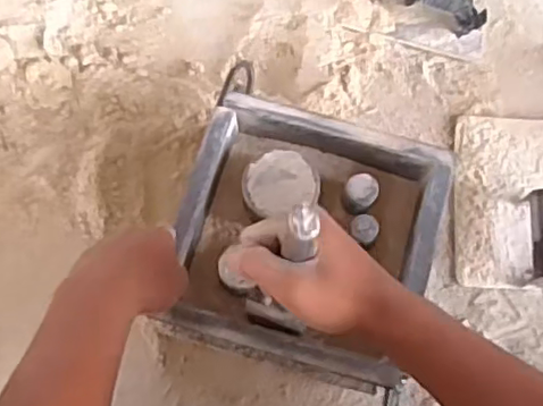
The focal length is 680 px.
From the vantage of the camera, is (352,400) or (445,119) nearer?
(352,400)

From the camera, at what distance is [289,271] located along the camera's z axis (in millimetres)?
410

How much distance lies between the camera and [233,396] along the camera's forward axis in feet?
2.321

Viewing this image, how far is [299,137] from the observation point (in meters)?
0.689

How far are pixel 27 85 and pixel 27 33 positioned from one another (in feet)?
0.190

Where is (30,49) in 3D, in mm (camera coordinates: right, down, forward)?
(-270, -172, 777)

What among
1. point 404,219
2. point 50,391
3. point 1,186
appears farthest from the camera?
point 1,186

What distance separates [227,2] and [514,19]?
0.360 meters

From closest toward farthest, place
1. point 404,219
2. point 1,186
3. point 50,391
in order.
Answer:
point 50,391
point 404,219
point 1,186

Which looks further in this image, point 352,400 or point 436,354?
point 352,400

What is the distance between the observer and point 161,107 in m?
0.793

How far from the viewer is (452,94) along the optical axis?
0.815 m

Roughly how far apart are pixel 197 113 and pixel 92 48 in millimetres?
150

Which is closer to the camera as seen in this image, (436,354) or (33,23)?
(436,354)

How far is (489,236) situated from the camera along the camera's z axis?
76.2cm

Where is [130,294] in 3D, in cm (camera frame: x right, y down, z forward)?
(-9.5, 6.2, 46.1)

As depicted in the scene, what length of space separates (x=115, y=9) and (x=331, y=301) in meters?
0.569

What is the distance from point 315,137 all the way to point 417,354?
1.083 ft

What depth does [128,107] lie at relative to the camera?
31.34 inches

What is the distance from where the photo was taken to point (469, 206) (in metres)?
0.769

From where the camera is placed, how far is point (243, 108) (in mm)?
677

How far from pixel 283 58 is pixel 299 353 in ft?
1.226

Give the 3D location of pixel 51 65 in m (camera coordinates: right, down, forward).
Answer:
(-0.248, -0.156, 0.784)
